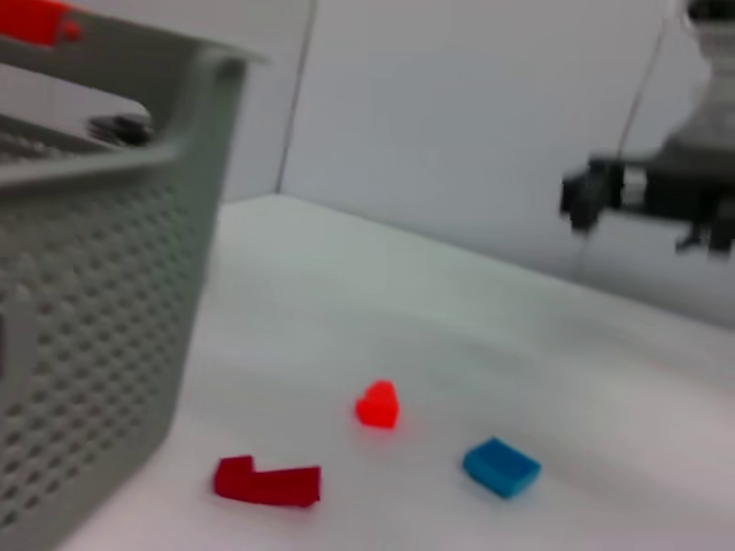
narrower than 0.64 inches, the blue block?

no

